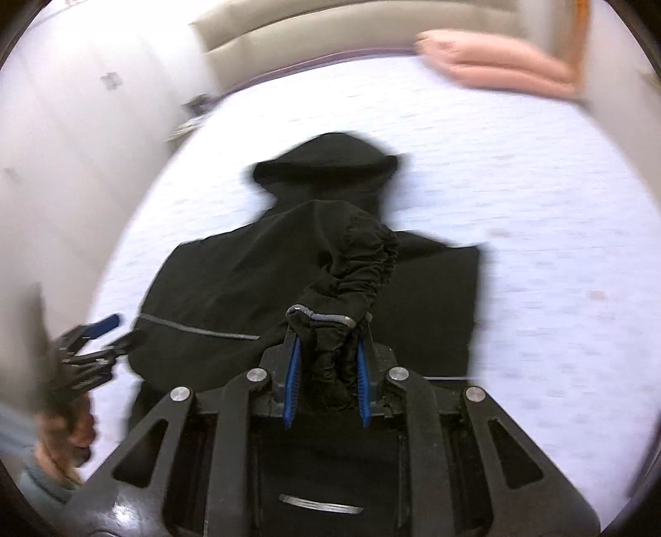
Prompt: Of the two, the surface at column 140, row 119 and the surface at column 295, row 149, which one is farther back? Tell me briefly.
Response: Probably the surface at column 140, row 119.

Prompt: Give the depth of the surface at column 499, row 108 relative to the camera. Roughly is fine. Tell me briefly.
Response: Roughly 508 mm.

Prompt: What is the true 3D distance from the surface at column 295, row 149 to the surface at column 437, row 136? Roughly is fine. Tell me briefly.
Response: That's roughly 312 mm.

Prompt: Report the point-to-point distance between the surface at column 443, row 117 and the surface at column 140, row 119. Roughly is fine. Tell me briefly.
Response: Around 1791 mm.

